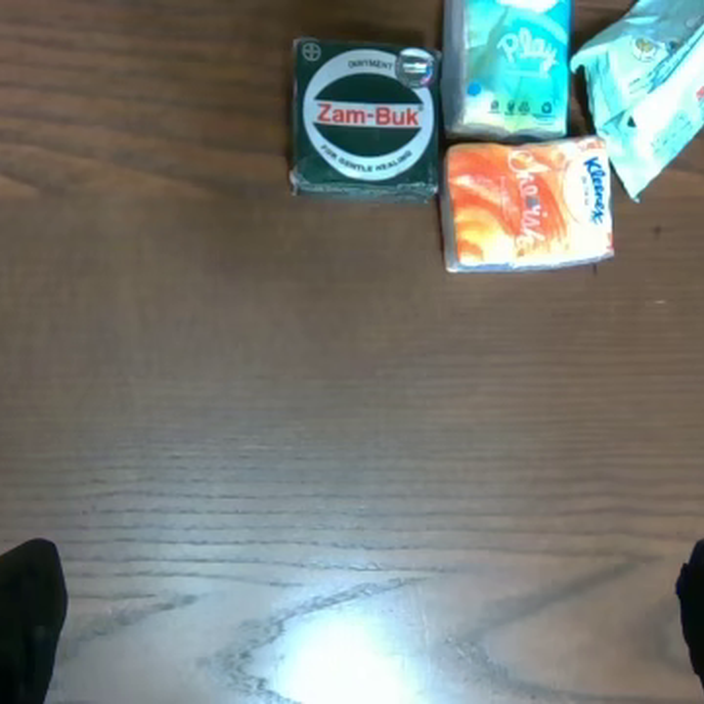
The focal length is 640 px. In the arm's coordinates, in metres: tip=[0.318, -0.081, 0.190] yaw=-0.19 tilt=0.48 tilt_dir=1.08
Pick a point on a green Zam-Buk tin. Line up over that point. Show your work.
Green Zam-Buk tin: pixel (366, 94)
Spot straight below the gripper: (299, 425)
Offset right in the picture ≈ 0.025 m
Offset up in the picture ≈ 0.143 m
Picture right, in the arm's axes = (cos(yaw), sin(yaw)) = (cos(-0.19), sin(-0.19)) = (0.982, -0.189)
Picture up, in the arm's axes = (-sin(yaw), cos(yaw)) = (0.189, 0.982)
Move = offset right × picture right + offset up × picture up = 0.025 × (0.982, -0.189) + 0.143 × (0.189, 0.982) = (0.052, 0.136) m
Target = tip + move = (0.318, -0.081) + (0.052, 0.136) = (0.370, 0.055) m
Distance to move = √(0.052² + 0.136²) = 0.146 m
Lined up already (within 0.02 m)? 0.146 ≥ 0.02, so no
